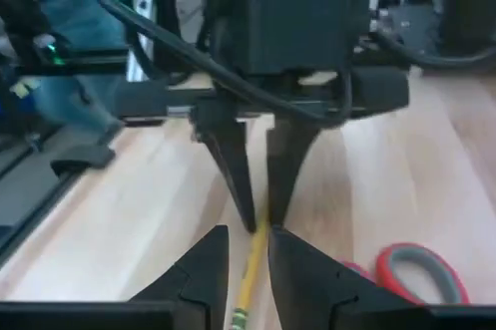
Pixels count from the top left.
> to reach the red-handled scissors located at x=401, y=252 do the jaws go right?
Yep.
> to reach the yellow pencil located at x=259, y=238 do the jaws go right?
Yep.
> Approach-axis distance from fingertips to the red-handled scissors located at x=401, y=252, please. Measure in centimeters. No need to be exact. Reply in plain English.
Looking down the gripper's axis, the fingertips are behind the red-handled scissors located at x=401, y=252 by 7 cm.
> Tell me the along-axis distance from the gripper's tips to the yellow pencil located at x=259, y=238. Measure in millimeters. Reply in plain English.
For the fingertips to be even with the yellow pencil located at x=259, y=238, the arm must advance 94 mm.
